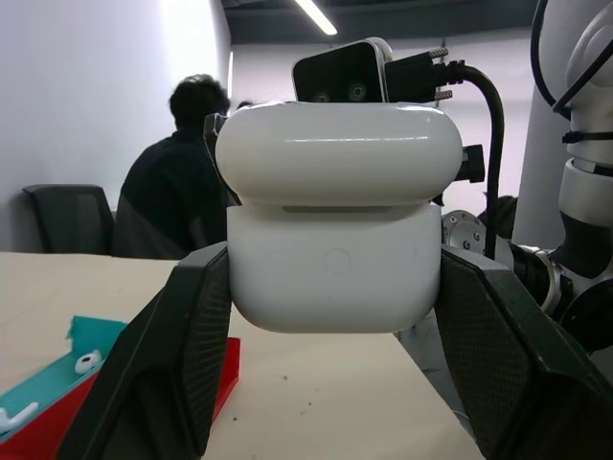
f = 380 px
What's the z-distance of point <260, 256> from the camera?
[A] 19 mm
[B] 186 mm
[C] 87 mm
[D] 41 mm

C

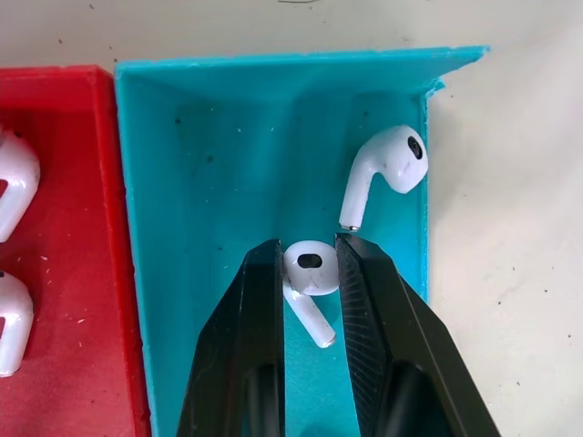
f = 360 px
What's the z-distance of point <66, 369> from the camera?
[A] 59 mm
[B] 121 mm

B

